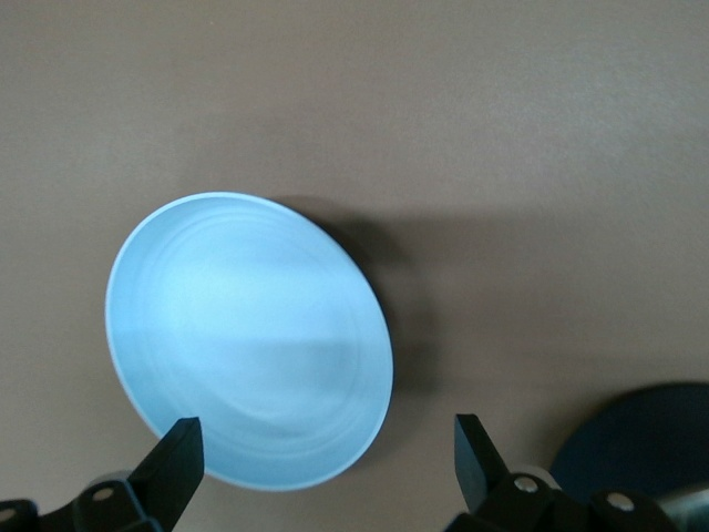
Input: what depth is the light blue plate at (249,338) at
(in m) Digits only.
Output: 0.291
Input: Could you work out the distance between pixel (255,450) and the light blue plate at (249,338)? (in m) Digits only.
Output: 0.079
Input: Tell me the distance from the viewpoint to pixel (481,216). (in m) Digits only.
Output: 0.236
Input: Is pixel (255,450) farther from the camera than pixel (82,450)? Answer yes or no.
Output: no
Input: Which sits in front relative to the camera, pixel (192,218) or pixel (49,440)?
Output: pixel (192,218)
